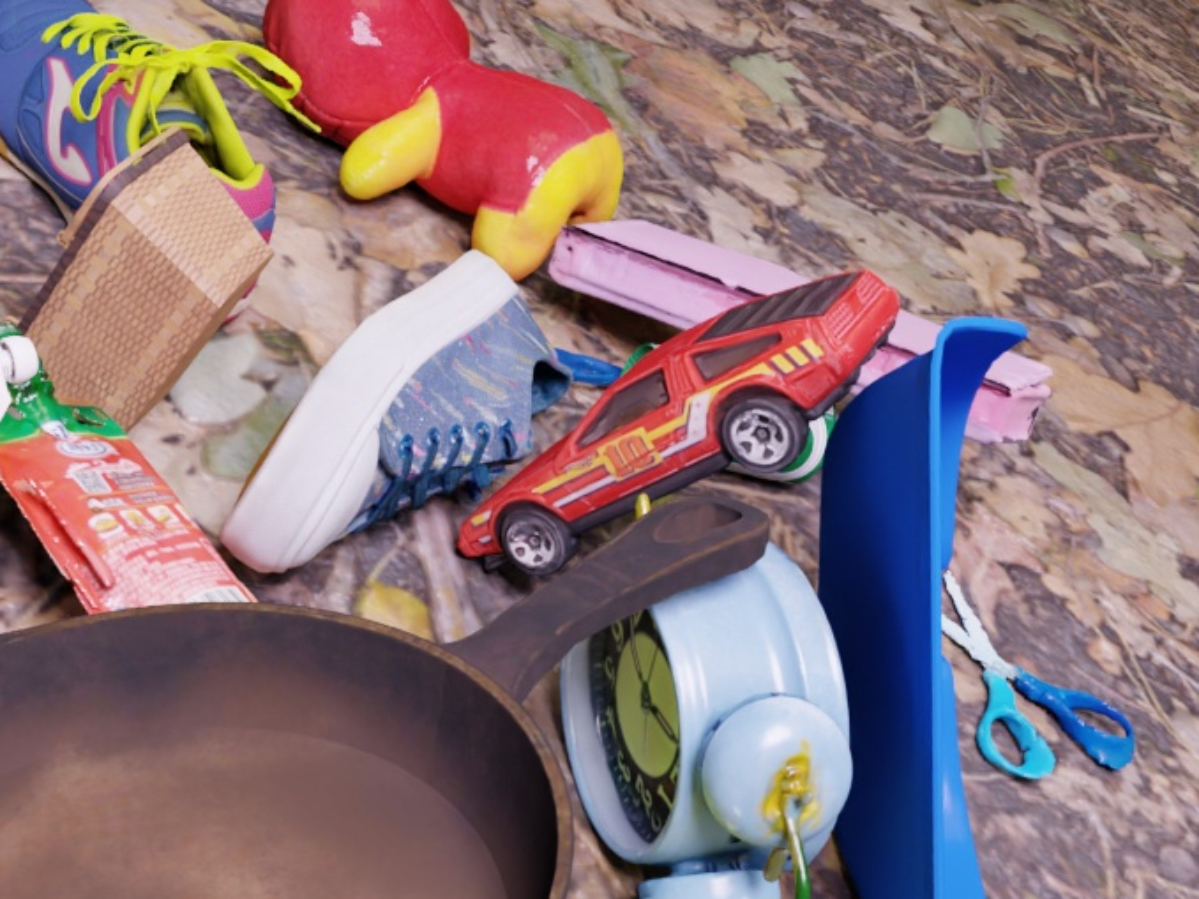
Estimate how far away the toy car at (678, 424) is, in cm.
62.5
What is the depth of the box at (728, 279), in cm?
77.7
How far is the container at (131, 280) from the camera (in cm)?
62.0
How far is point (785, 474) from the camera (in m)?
0.74
